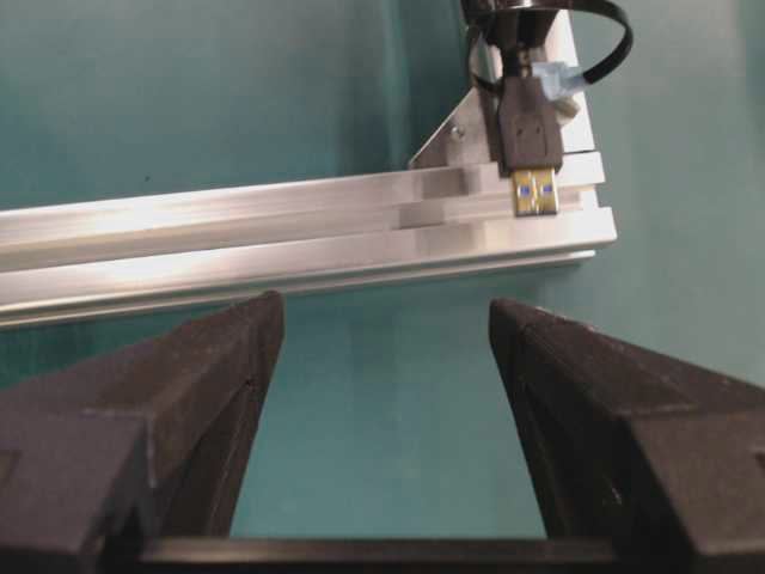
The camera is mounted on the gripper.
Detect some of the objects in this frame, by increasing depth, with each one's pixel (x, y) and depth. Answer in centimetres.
- black USB connector: [530, 129], 20.0 cm
- silver aluminum rail: [453, 214], 23.8 cm

